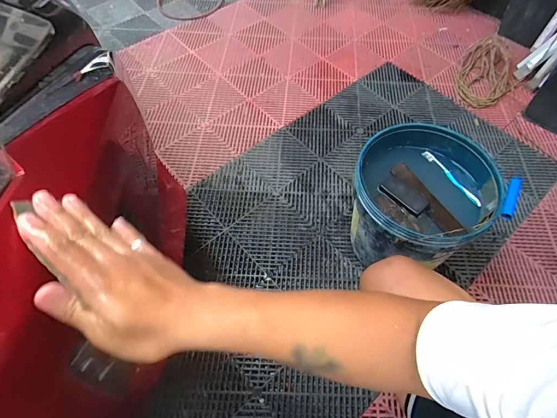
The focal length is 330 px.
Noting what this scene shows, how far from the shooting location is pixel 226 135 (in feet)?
4.054

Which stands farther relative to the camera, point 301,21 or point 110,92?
point 301,21

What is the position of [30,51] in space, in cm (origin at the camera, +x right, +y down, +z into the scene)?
(-28.2, -18.0, 41.5)

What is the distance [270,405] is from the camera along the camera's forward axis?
788mm

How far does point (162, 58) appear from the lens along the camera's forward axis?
1.486 meters

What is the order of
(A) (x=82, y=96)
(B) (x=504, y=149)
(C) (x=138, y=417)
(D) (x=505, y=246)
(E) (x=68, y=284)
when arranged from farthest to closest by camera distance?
(B) (x=504, y=149), (D) (x=505, y=246), (C) (x=138, y=417), (A) (x=82, y=96), (E) (x=68, y=284)

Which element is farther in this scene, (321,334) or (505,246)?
(505,246)

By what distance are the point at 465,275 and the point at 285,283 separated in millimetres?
518

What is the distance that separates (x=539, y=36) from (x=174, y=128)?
1758mm

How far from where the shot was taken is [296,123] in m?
1.252

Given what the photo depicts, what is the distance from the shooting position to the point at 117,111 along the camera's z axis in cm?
51.5

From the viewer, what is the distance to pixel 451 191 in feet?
2.564

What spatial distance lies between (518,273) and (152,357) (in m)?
1.010

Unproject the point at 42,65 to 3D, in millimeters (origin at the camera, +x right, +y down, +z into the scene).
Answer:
(-278, -170, 429)

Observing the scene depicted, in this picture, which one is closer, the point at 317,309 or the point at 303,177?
the point at 317,309

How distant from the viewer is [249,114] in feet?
4.250

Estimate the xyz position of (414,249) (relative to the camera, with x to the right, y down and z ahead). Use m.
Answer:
(0.279, 0.084, 0.659)

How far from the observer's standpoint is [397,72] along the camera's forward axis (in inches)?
56.16

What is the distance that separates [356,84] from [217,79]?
0.576 m

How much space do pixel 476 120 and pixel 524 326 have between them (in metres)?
1.233

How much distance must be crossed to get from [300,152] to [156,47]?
2.846ft

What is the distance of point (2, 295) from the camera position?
291 millimetres

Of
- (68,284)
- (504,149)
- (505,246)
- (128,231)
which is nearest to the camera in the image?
(68,284)
